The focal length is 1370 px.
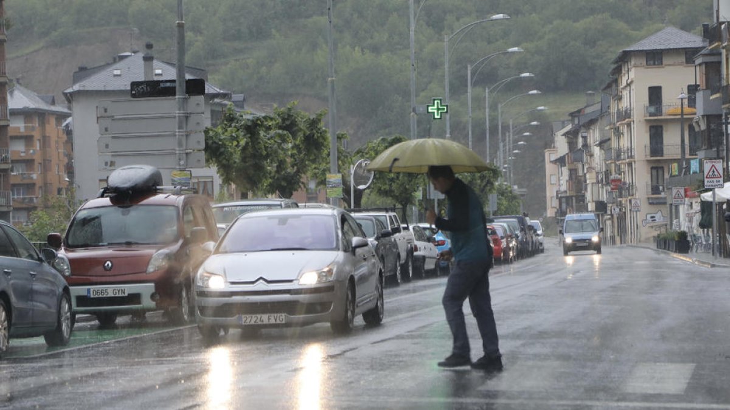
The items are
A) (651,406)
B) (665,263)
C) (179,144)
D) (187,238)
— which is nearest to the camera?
(651,406)

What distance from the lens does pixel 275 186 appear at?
49469mm

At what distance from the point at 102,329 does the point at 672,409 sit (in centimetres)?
1213

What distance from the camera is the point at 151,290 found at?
19.1 m

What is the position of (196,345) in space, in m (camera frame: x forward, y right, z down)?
(15.20, -1.88, 1.56)

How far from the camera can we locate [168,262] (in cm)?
1942

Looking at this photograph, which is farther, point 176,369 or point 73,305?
point 73,305

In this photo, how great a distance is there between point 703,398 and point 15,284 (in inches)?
324

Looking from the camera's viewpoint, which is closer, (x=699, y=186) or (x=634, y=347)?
(x=634, y=347)

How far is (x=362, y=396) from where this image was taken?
9930 mm

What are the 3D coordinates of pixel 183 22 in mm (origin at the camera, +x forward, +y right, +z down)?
(30250, -4022, -4042)

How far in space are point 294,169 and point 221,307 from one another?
118 feet

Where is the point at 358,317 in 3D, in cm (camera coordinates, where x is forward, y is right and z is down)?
(1938, -9, 160)

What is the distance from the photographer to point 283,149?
155 ft

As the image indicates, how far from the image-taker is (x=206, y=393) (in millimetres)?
10234

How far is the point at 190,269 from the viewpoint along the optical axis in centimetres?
2025

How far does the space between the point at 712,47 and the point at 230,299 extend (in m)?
64.6

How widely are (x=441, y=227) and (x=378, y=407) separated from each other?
2842 millimetres

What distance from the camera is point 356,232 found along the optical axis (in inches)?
712

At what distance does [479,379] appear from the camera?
11.0m

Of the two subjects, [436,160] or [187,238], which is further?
[187,238]

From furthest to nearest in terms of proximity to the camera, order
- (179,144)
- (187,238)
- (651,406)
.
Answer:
(179,144) → (187,238) → (651,406)

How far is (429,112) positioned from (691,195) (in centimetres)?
2967
